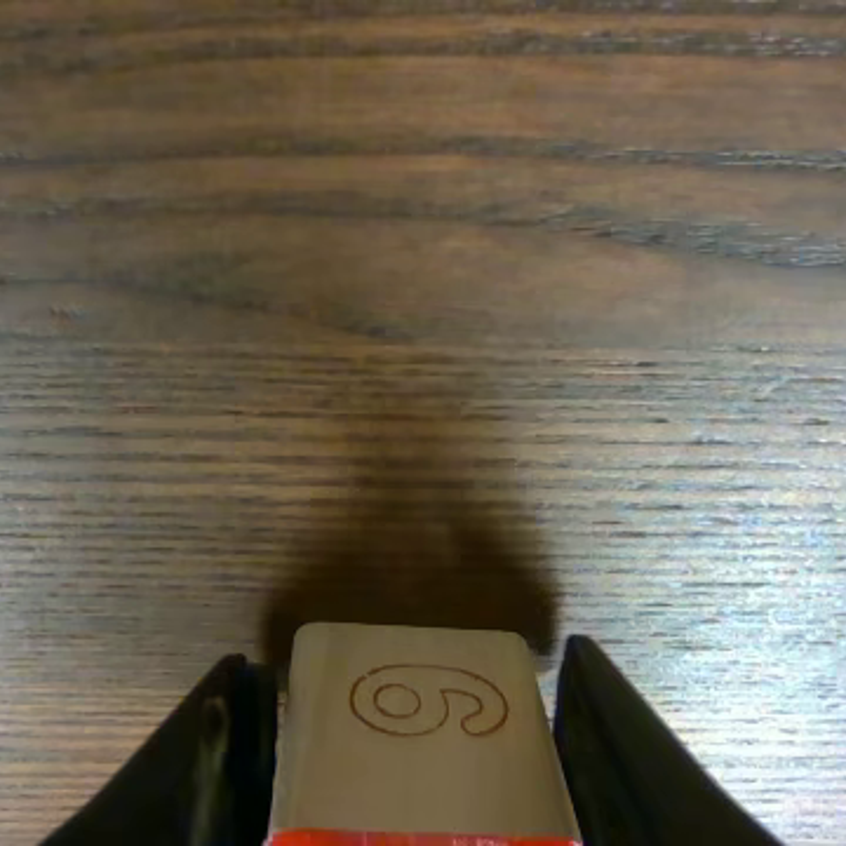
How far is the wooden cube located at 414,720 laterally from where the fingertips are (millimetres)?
Right 4 mm.
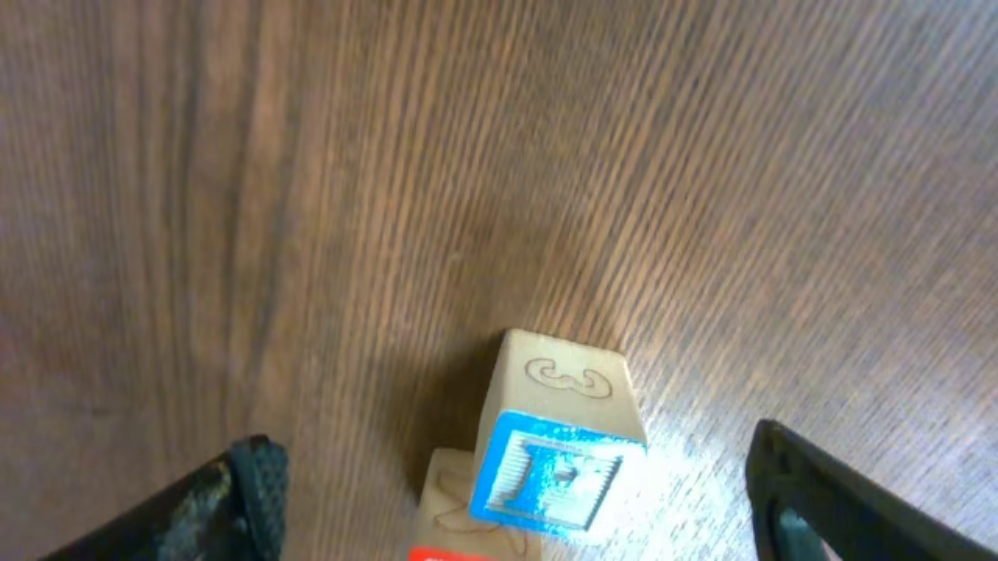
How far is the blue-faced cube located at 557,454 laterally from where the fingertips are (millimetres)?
Right 12 mm.
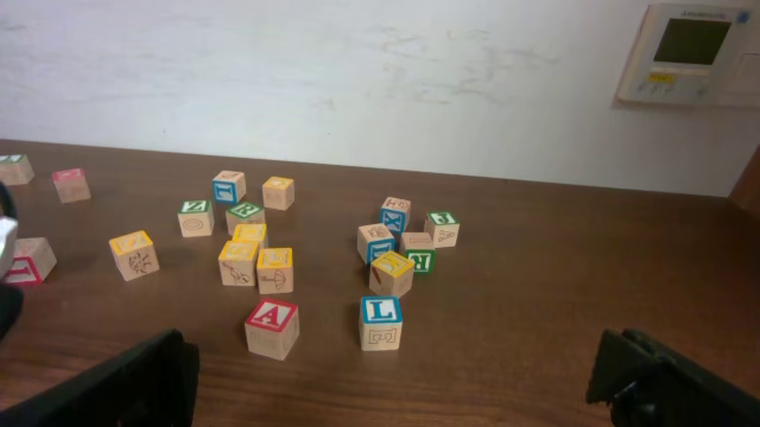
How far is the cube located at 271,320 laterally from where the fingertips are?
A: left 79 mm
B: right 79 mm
A
